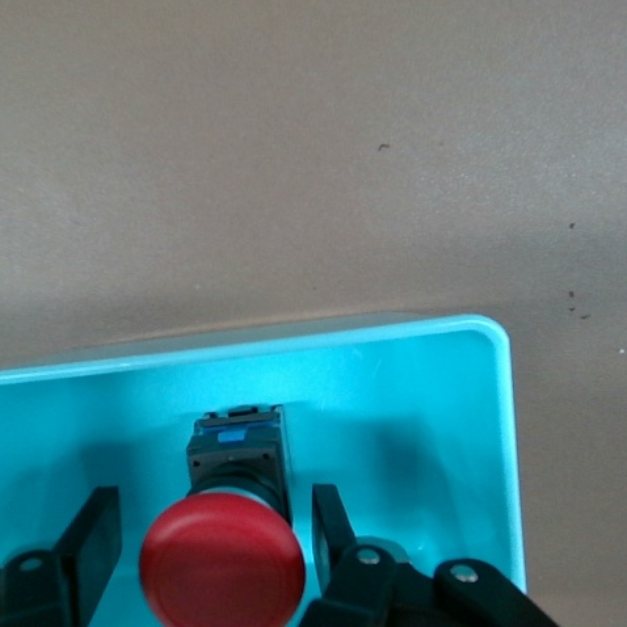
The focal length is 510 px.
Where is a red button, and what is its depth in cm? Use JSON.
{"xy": [222, 564], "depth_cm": 11.4}
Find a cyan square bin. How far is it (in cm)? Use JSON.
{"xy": [399, 417], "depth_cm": 18.1}
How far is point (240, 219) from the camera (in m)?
0.180
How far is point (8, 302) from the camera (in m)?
0.192
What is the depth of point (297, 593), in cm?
11.5
